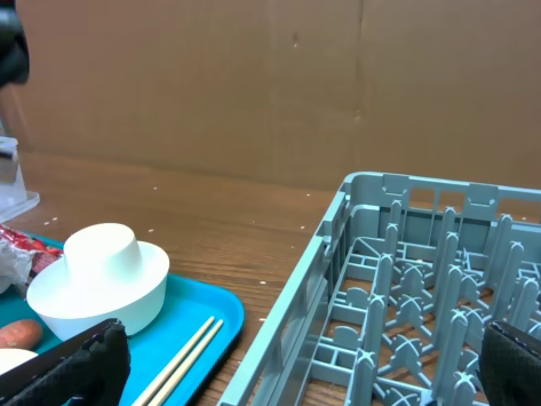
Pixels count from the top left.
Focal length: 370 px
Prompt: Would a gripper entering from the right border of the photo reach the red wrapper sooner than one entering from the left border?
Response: no

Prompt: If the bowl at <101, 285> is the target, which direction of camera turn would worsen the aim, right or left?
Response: right

